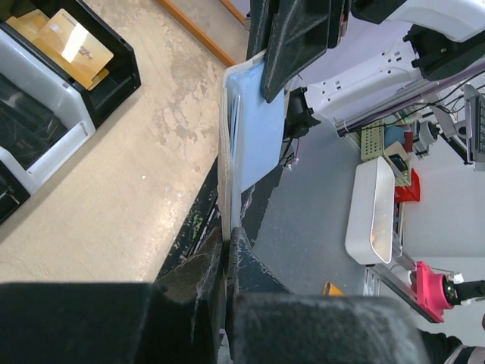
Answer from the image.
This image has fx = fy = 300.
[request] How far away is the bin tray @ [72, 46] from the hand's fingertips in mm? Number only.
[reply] 427
